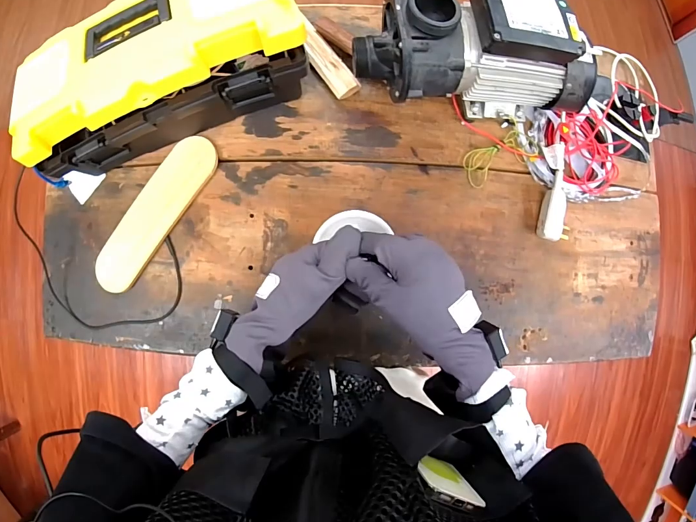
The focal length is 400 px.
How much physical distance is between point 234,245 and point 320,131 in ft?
0.718

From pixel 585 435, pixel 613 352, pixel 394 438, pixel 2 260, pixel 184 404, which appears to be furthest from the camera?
pixel 585 435

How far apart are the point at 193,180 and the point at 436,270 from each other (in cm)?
39.7

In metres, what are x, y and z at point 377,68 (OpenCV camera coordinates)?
(0.045, -0.251, 0.478)

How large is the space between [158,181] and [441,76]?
0.440 meters

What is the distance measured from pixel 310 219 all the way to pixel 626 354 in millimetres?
656

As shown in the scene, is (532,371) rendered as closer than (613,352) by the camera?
No

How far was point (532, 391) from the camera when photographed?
1475mm

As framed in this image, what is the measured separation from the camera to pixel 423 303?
363 millimetres

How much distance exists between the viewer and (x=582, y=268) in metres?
0.616

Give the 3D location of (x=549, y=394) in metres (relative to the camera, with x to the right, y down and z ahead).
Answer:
(0.880, 0.551, 1.487)

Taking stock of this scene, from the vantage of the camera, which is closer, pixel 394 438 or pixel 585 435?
pixel 394 438

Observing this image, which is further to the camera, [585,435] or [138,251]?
[585,435]

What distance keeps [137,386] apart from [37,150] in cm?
122.3

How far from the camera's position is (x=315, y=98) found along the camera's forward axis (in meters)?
0.589

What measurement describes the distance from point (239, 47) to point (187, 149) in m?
0.239

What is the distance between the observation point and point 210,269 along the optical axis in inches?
22.83

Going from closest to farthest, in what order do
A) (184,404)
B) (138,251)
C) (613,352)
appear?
1. (184,404)
2. (138,251)
3. (613,352)

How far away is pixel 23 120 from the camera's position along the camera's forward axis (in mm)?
351

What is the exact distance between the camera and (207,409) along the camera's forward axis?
1.125 feet

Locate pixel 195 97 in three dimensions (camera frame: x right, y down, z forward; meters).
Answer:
(-0.181, -0.203, 0.435)

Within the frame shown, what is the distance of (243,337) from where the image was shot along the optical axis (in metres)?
0.373

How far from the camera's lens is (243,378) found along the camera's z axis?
36.1cm
